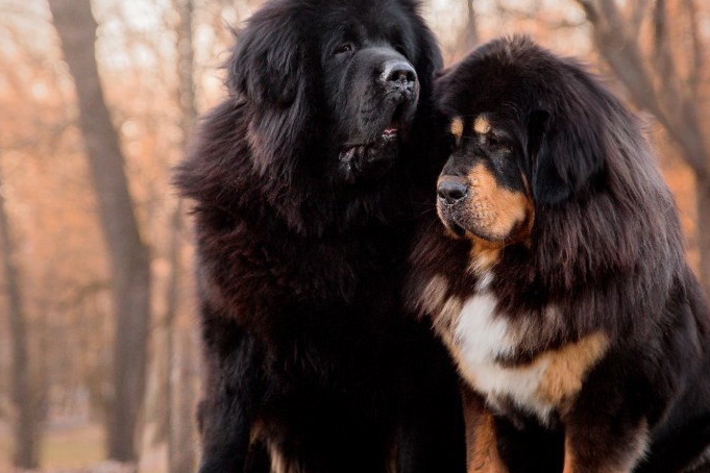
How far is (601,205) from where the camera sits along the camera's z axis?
3.56 m

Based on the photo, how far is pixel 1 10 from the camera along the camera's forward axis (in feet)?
70.9

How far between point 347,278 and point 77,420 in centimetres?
4294

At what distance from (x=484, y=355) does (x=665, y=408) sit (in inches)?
26.8

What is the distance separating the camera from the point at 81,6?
46.0 feet

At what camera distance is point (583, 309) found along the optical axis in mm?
3455

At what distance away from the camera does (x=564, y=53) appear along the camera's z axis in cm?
395

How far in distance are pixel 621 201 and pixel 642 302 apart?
38cm

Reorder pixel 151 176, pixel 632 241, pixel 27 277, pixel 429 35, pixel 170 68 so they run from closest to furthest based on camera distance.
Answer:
pixel 632 241 → pixel 429 35 → pixel 170 68 → pixel 151 176 → pixel 27 277

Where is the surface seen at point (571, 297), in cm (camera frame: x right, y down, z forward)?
(76, 21, 349)

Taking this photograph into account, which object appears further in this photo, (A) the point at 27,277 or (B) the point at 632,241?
(A) the point at 27,277

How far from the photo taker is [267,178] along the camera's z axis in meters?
3.90

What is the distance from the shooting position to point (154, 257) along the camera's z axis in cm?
1858

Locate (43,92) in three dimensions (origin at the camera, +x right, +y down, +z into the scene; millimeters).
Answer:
(-7925, -3684, 25744)

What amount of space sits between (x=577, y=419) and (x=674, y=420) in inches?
21.1

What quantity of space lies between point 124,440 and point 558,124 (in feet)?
45.2

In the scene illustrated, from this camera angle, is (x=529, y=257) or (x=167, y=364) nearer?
(x=529, y=257)

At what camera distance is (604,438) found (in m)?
3.40

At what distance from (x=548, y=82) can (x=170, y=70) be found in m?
16.5

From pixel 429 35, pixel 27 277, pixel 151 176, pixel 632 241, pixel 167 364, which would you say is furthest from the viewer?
pixel 27 277

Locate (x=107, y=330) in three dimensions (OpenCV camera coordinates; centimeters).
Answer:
(-807, 308, 3325)

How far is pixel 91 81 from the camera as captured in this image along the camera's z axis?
13929 mm
